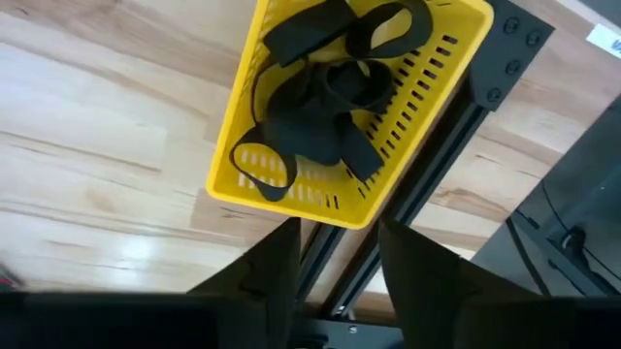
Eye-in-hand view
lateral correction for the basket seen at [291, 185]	left
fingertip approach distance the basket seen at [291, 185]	111 mm
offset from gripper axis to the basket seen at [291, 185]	left by 24 mm, down by 29 mm
